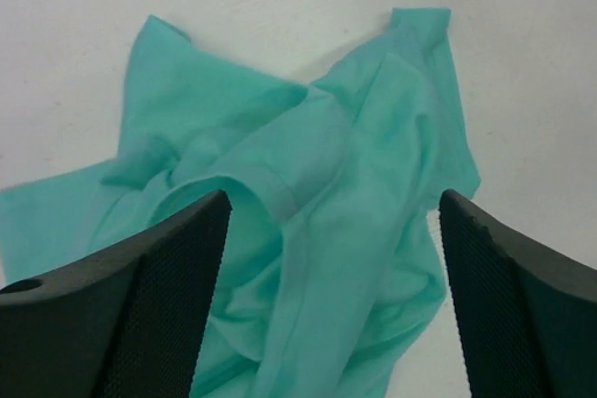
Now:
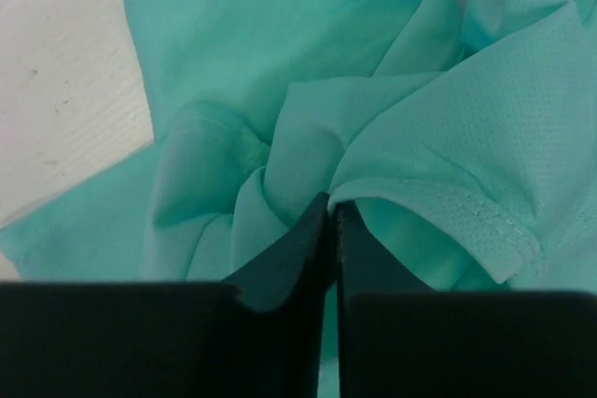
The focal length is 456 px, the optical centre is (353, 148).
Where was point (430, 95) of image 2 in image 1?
[259, 130]
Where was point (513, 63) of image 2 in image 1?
[297, 118]
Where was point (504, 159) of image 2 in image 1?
[279, 157]
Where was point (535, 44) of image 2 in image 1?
[310, 113]
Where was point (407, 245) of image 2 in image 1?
[235, 211]
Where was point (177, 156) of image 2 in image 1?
[127, 160]
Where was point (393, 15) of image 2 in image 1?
[279, 111]
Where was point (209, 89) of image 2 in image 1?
[159, 130]
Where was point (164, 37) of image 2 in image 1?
[142, 96]
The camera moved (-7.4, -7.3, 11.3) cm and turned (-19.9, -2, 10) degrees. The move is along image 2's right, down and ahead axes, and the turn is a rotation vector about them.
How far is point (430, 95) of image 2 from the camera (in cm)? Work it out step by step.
In image 1: (259, 130)
Lens distortion: small
Corrected for the turn = (259, 130) rotated by (19.9, 2, -10) degrees = (253, -19)
Shift in x = 253 - 430 = -177 px
Pixels from centre = 253 - 353 = -100 px
Depth = (focal length · move right - pixels from centre · move ahead) / shift = (456 · (-7.4) - (-100) · 11.3) / (-177) = (-3374.4 - (-1130)) / (-177) = -2244.4 / (-177) = 12.7 cm
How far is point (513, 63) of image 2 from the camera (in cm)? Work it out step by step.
In image 1: (297, 118)
Lens distortion: small
Corrected for the turn = (297, 118) rotated by (19.9, 2, -10) degrees = (290, -40)
Shift in x = 290 - 513 = -223 px
Pixels from centre = 290 - 353 = -63 px
Depth = (focal length · move right - pixels from centre · move ahead) / shift = (456 · (-7.4) - (-63) · 11.3) / (-223) = (-3374.4 - (-711.9)) / (-223) = -2662.5 / (-223) = 11.9 cm
